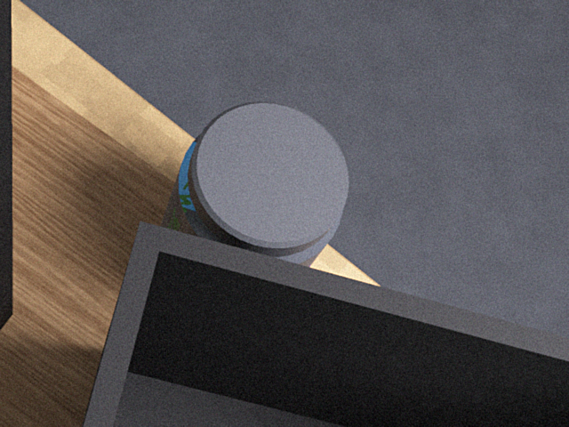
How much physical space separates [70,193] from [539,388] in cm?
26.2

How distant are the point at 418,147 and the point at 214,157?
105.2 cm

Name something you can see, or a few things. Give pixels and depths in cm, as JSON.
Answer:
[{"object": "jar", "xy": [261, 183], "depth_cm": 44.7}]

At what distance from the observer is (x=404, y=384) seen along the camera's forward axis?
0.445 metres

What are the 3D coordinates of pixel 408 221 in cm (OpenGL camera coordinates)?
(17.0, -1.2, -142.2)

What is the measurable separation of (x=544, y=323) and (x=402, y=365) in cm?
104.0

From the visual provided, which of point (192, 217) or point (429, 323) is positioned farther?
point (192, 217)

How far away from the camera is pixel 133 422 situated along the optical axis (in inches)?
19.76

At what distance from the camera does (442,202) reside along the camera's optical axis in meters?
1.447

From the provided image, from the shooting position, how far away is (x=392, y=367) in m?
0.427

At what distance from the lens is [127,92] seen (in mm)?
575

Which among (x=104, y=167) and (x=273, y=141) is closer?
(x=273, y=141)

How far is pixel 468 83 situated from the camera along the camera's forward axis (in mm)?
1536

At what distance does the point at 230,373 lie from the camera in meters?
0.479

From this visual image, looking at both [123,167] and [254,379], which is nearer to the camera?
[254,379]

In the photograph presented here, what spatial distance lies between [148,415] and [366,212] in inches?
36.64

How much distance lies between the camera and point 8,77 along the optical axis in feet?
0.756

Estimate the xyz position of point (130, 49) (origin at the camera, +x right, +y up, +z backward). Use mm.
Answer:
(-212, 226, -1423)
